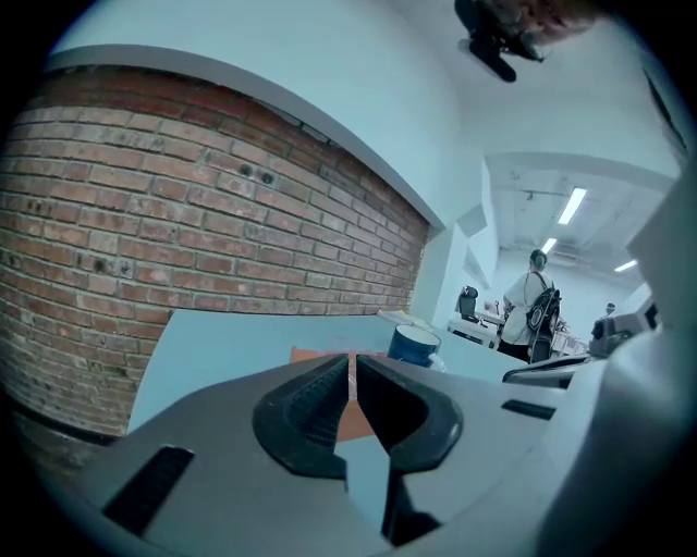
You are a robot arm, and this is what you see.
whether the spot at pixel (430, 316) is farther from the viewer than the spot at pixel (303, 256)
Reply YES or NO.
YES.

Straight-line distance, the spot at pixel (303, 256) to the spot at pixel (279, 156)? No need to be exact.
0.35 m.

Now find how far the spot at pixel (208, 326) is from the spot at pixel (503, 250). No need to be exact.
6.43 m.

